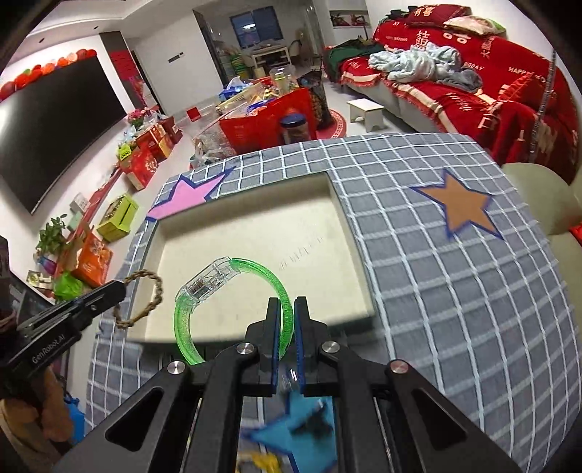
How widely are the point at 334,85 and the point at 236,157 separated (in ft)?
9.765

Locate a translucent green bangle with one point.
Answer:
(251, 265)

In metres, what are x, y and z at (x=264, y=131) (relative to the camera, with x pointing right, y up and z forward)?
(-0.066, 0.388, 0.668)

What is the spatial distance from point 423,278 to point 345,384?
0.203 m

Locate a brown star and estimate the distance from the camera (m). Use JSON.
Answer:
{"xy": [462, 207], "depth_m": 0.245}

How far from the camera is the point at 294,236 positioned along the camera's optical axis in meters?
0.284

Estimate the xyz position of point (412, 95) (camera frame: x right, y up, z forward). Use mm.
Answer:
(737, 886, 906)

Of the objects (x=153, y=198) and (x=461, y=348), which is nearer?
(x=461, y=348)

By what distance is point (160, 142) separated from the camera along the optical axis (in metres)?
2.057

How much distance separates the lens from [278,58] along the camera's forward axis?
157.09 inches

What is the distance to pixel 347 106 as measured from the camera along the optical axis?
1.846 m

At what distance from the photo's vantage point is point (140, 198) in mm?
1756

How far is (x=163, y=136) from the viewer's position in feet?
7.028

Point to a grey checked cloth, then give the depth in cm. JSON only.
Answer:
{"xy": [454, 291], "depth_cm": 18.9}

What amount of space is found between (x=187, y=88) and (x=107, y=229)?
366.5 centimetres

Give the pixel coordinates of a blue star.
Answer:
(297, 445)

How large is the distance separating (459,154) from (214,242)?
0.480 metres

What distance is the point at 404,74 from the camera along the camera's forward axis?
897mm

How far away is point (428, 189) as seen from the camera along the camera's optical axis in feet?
0.920

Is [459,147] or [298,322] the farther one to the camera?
[459,147]

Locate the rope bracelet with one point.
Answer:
(151, 298)

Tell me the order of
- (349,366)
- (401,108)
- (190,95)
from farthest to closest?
(190,95), (401,108), (349,366)
